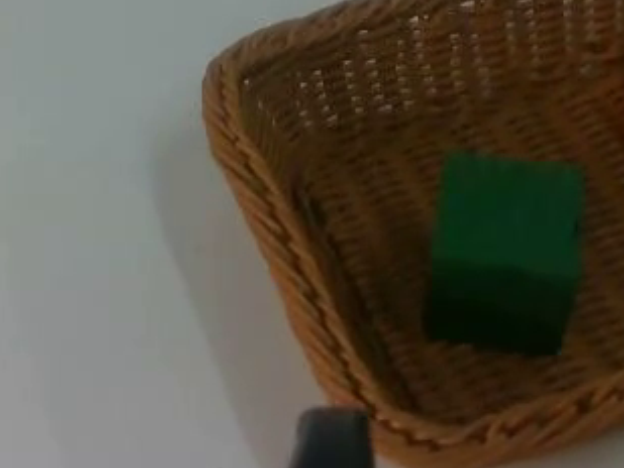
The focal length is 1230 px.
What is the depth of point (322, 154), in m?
0.499
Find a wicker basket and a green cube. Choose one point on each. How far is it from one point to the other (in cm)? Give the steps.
Wicker basket: at (538, 53), depth ≈ 51.5 cm
Green cube: at (505, 245), depth ≈ 40.9 cm
Offset across the image ≈ 7.9 cm
Depth offset = 51.5 − 40.9 = 10.6 cm
Total distance = √(offset across the image² + depth offset²) = √(7.9² + 10.6²) = 13.2 cm
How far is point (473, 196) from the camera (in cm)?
42.4
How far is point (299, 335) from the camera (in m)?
0.391
